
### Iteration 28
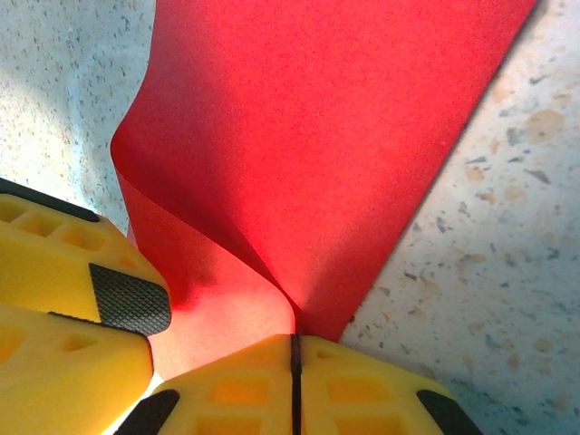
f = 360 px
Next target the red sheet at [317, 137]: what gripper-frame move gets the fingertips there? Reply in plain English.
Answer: That's 0.4 cm right, 5.4 cm up and 0.9 cm forward.

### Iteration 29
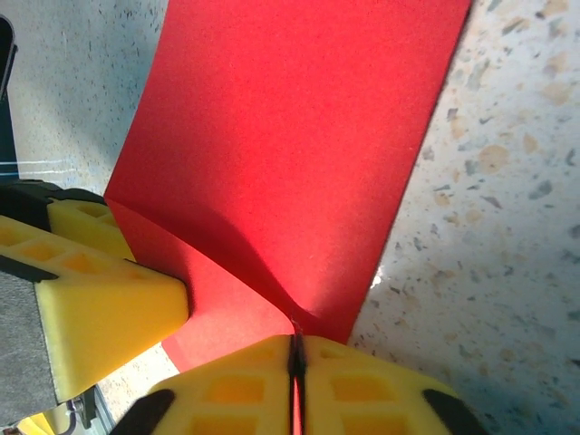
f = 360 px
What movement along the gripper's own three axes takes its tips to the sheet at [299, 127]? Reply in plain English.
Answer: Go 0.1 cm right, 5.4 cm up and 2.3 cm forward.

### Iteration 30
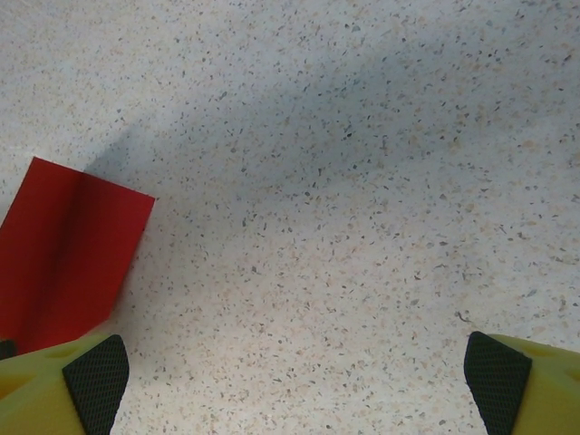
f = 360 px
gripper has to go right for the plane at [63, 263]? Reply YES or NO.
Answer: NO

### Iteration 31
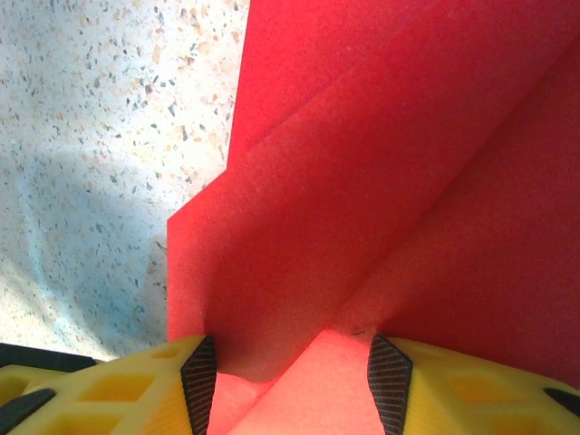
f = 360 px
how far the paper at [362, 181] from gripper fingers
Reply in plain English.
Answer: Around 4.8 cm to the paper at [362, 181].
